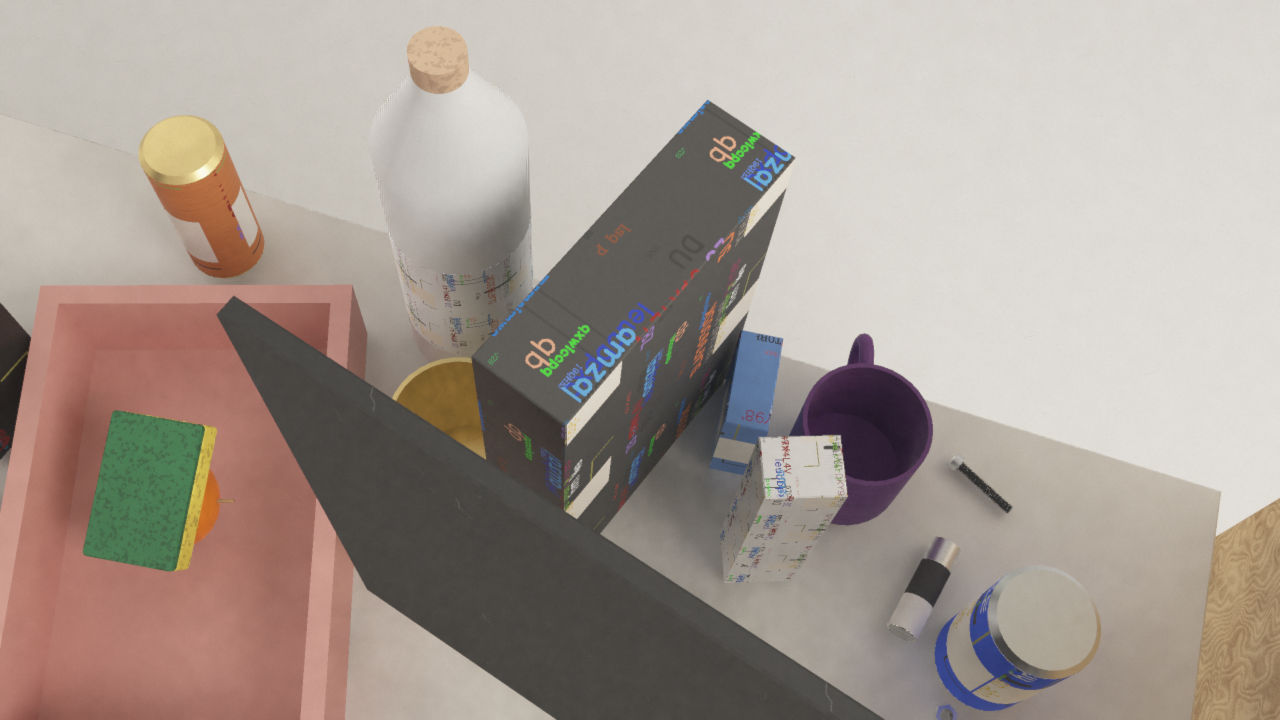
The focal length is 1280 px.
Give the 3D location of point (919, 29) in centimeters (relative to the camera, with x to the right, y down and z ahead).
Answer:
(41.0, -48.5, 187.5)

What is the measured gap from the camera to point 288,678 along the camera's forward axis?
0.808 metres

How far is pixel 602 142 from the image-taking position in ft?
5.779

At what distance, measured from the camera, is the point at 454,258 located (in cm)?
74.4

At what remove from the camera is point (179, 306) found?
836 millimetres

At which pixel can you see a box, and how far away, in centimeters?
[746,400], 81.3 centimeters

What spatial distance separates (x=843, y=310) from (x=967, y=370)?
17.7 cm

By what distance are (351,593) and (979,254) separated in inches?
44.86

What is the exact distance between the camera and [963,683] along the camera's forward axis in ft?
2.624

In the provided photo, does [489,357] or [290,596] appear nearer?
[489,357]

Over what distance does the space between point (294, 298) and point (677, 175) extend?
31.4cm

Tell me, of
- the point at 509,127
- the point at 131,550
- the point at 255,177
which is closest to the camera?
the point at 509,127

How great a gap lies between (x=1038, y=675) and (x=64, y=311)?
2.124 feet

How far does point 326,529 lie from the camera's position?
0.776m

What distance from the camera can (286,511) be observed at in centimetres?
85.3

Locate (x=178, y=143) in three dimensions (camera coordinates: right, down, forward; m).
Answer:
(-0.293, -0.138, 0.812)

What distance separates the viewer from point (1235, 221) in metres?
1.770

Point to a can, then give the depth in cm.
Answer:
[202,195], 82.2 cm

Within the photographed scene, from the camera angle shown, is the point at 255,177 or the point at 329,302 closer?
the point at 329,302
